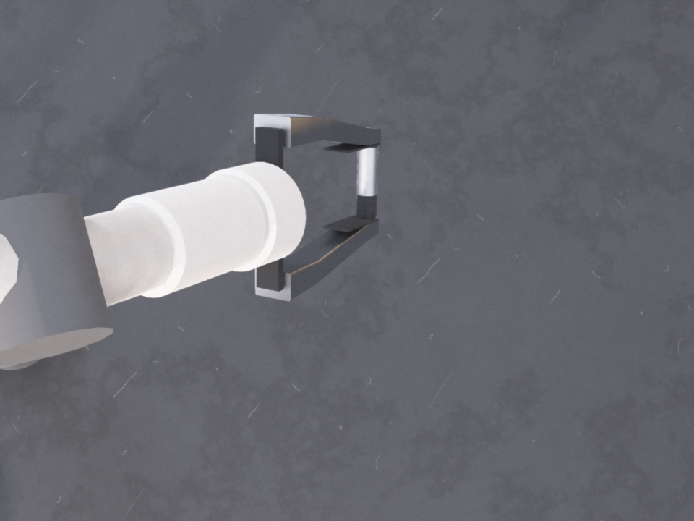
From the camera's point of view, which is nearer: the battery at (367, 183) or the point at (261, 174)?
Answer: the point at (261, 174)
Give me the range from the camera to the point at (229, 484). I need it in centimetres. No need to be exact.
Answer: 79cm
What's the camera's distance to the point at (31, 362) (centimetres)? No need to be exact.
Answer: 79cm
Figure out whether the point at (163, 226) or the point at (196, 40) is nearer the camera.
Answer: the point at (163, 226)
